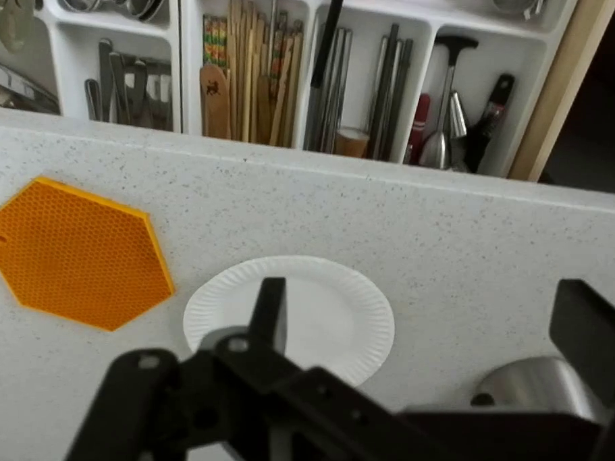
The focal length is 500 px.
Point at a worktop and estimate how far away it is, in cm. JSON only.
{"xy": [462, 237], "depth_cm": 47.9}
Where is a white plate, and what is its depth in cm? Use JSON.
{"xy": [338, 317], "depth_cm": 54.4}
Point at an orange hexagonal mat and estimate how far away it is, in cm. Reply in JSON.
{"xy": [82, 256], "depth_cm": 49.0}
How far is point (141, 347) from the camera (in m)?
0.576
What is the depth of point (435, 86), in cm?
55.6
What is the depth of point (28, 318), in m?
0.551
